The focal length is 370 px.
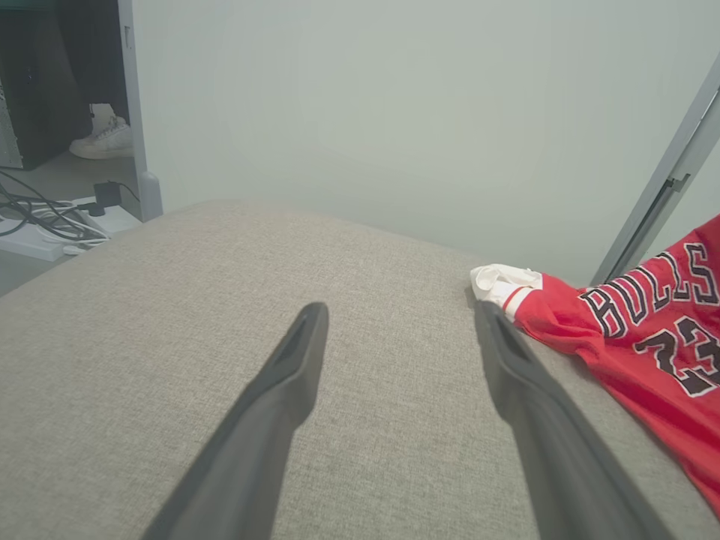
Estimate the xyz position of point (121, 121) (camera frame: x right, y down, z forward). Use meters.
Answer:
(-0.947, -0.595, 1.598)

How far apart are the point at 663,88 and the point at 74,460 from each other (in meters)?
0.81

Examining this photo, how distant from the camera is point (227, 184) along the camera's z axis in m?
0.80

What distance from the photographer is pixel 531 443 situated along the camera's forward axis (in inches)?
2.57

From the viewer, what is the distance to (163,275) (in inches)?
12.67

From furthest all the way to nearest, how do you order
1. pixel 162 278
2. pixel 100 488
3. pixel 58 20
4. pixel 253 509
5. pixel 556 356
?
pixel 58 20
pixel 162 278
pixel 556 356
pixel 100 488
pixel 253 509

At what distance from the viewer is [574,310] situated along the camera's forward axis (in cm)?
30.1

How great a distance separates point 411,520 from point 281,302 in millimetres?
184

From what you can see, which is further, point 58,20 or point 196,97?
point 58,20

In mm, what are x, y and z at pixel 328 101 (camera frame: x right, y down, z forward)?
(-53, -295, 670)

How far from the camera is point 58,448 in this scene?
190 mm

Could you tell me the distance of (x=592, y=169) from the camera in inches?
24.02

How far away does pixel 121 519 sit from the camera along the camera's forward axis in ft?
0.55

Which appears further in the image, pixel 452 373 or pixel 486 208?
pixel 486 208

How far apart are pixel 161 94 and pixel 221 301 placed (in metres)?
0.62

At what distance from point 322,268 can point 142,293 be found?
0.468ft

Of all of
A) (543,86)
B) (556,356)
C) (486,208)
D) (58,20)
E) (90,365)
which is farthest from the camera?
(58,20)

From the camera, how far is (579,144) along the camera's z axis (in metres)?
0.60

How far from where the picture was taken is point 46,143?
138.9 cm

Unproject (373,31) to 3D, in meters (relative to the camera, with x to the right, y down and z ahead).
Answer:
(0.023, -0.381, 0.602)

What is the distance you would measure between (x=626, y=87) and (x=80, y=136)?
5.982ft

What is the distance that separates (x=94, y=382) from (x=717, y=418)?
1.377 feet

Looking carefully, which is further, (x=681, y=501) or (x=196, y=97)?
(x=196, y=97)
